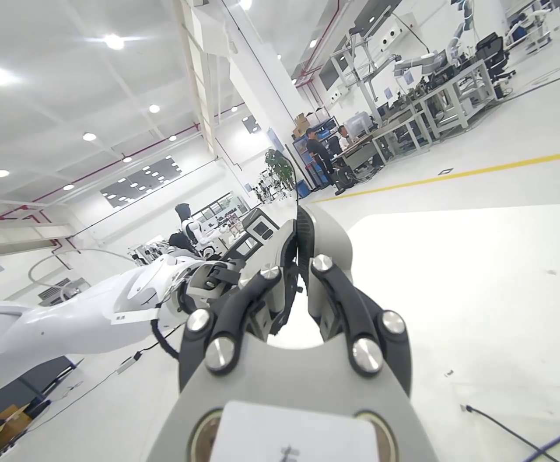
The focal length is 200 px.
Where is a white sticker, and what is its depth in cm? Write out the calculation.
Position in the image: (251, 432)
Edges: (218, 431), (375, 431)
Apparent span = 375 - 218 = 157 px
Actual span: about 3.6 cm
Depth = focal length * actual span / apparent span = 200 * 3.6 / 157 = 4.6 cm
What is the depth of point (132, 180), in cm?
601.4
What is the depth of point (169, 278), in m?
0.256
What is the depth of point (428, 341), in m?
0.287
